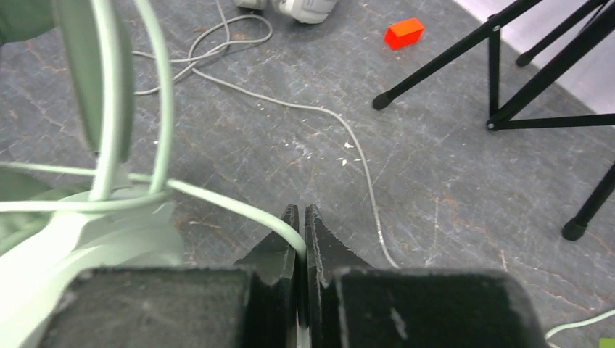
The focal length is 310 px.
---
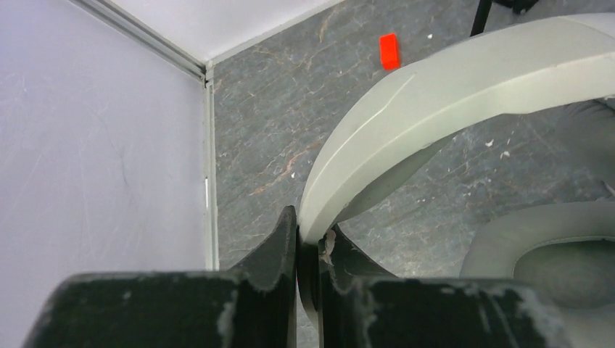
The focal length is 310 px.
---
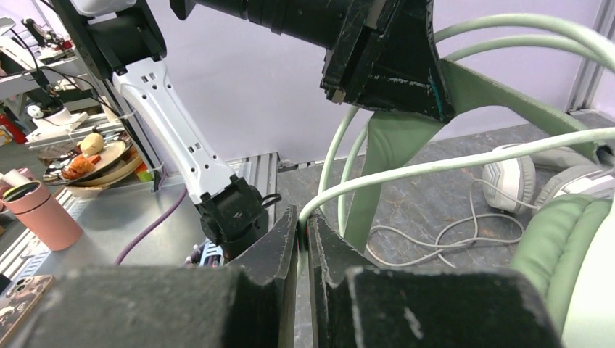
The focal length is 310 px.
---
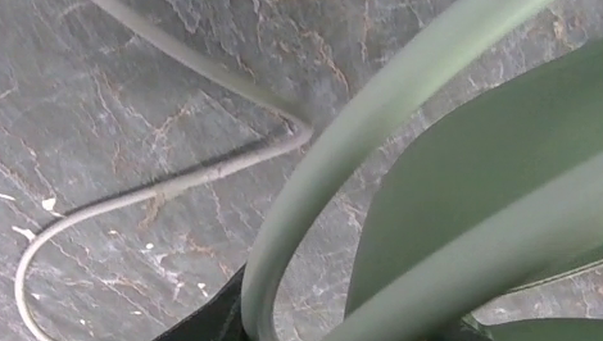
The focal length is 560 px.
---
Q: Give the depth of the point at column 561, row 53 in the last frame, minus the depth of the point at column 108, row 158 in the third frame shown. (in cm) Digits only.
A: -59
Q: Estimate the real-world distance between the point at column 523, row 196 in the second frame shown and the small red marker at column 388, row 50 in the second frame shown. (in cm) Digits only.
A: 29
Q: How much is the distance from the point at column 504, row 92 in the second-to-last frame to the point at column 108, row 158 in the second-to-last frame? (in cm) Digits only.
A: 82
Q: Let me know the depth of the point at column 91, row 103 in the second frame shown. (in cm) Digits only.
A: 54
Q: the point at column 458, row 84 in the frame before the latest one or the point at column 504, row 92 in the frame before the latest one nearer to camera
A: point at column 504, row 92 in the frame before the latest one
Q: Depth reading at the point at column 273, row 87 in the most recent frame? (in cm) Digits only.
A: 18
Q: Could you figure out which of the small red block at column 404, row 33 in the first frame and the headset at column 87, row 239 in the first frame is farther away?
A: small red block
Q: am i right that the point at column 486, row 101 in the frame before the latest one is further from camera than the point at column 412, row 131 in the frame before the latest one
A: No.
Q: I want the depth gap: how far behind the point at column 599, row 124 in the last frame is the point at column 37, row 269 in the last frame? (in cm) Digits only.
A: 17
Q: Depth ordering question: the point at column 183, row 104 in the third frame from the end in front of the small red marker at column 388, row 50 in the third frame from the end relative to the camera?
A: No.
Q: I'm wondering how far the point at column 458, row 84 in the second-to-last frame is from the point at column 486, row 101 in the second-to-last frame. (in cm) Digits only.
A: 2
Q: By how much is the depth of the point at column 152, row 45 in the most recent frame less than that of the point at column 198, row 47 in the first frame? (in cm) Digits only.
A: 26
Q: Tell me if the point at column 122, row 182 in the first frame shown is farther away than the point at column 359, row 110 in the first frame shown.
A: No.
